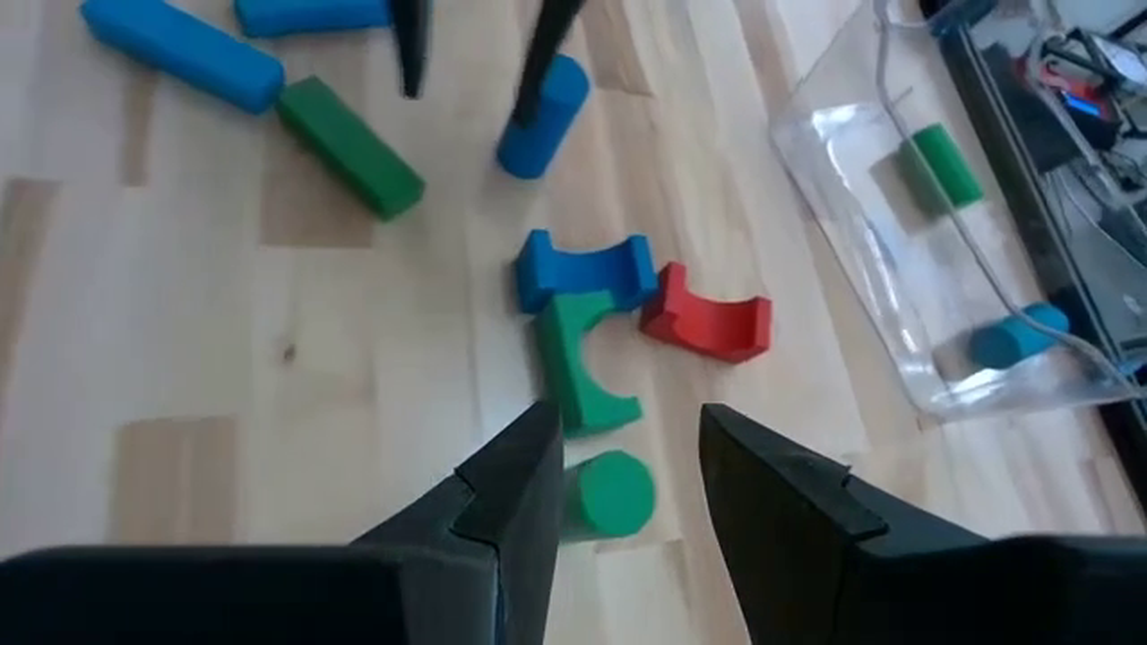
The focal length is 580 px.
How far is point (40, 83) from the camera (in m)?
0.239
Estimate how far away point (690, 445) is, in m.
0.288
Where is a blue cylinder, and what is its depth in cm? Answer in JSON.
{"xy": [1006, 341], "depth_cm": 36.6}
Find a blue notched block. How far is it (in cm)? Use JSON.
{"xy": [612, 269], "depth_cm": 29.1}
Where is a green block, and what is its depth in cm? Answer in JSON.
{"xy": [316, 115], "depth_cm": 26.4}
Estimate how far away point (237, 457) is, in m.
0.217
